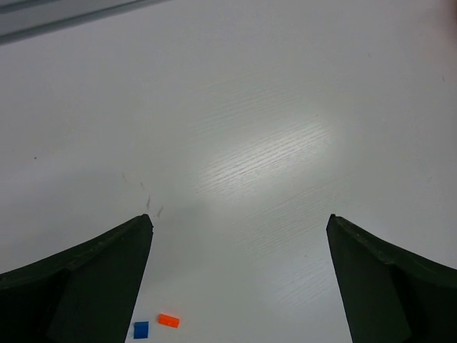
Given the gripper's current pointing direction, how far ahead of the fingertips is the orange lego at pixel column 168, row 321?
That'd be 1.1in.
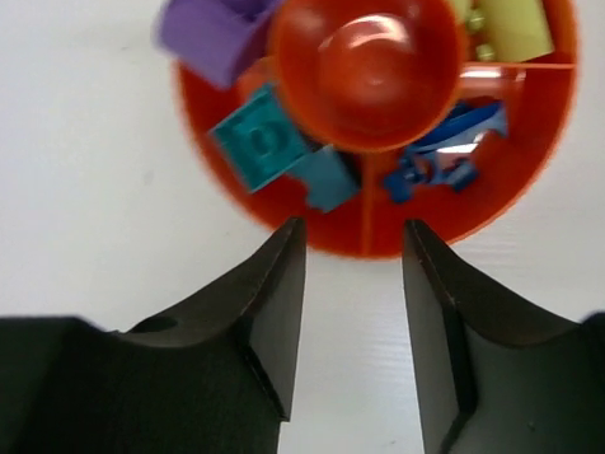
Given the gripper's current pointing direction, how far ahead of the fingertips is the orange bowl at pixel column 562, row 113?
That'd be 1.9in.
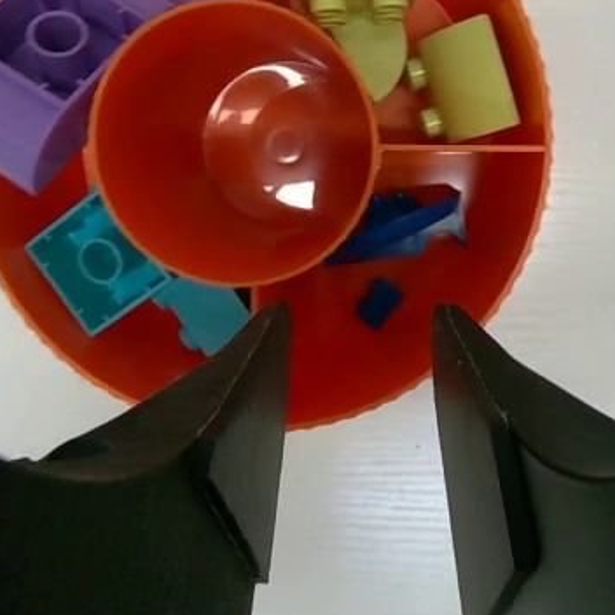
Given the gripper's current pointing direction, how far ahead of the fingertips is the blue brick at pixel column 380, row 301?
That'd be 1.7in.
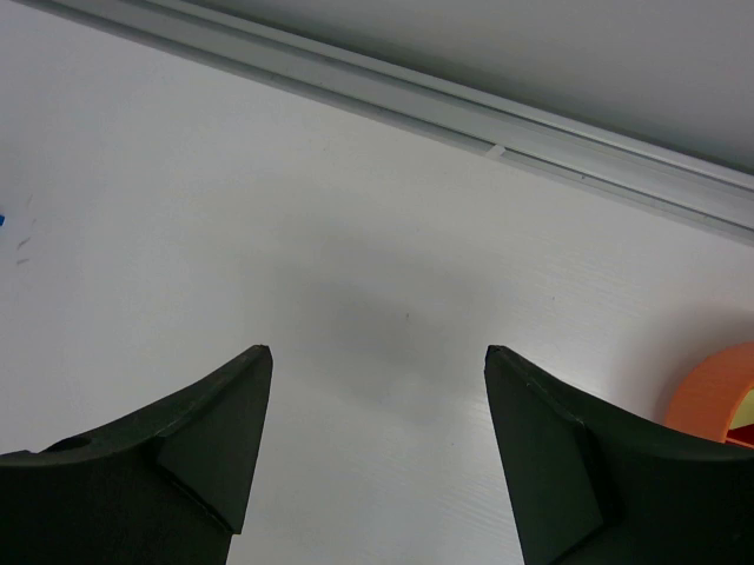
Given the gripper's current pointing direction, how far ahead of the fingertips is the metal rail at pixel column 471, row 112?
That'd be 11.6in.
